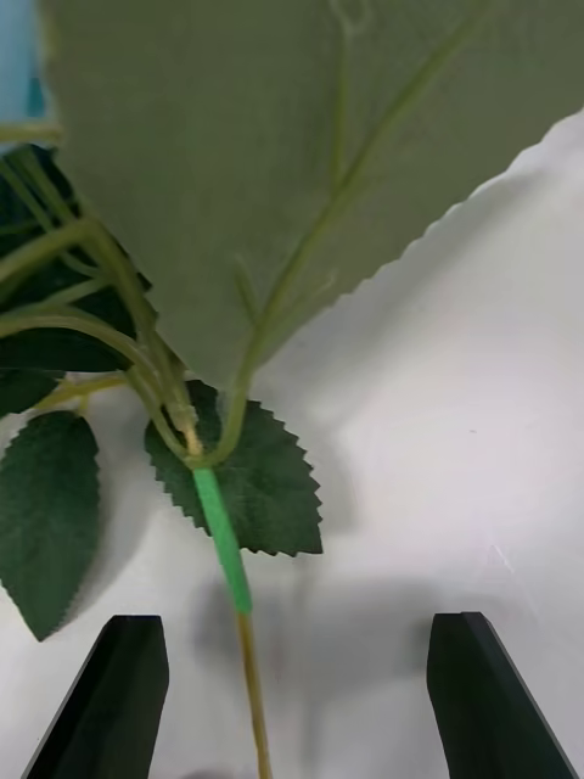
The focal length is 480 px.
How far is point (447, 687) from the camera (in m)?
0.10
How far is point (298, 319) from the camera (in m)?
0.09
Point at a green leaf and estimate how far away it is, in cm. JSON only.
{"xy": [49, 493], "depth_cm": 11.2}
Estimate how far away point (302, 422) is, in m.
0.11
